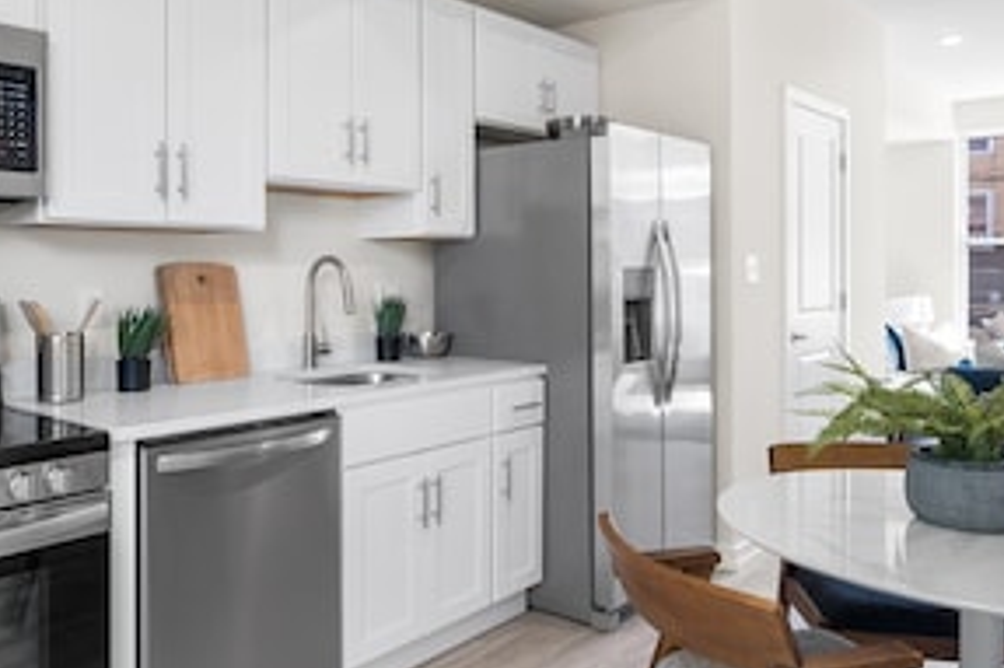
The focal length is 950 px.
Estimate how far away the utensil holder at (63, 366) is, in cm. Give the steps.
Edges: (60, 330), (60, 404)
True size ~ 20.3 cm
Apparent size = 404 - 330 = 74 px
Distance from the camera = focal length * true size / apparent size = 950 * 20.3 / 74 = 260.6 cm
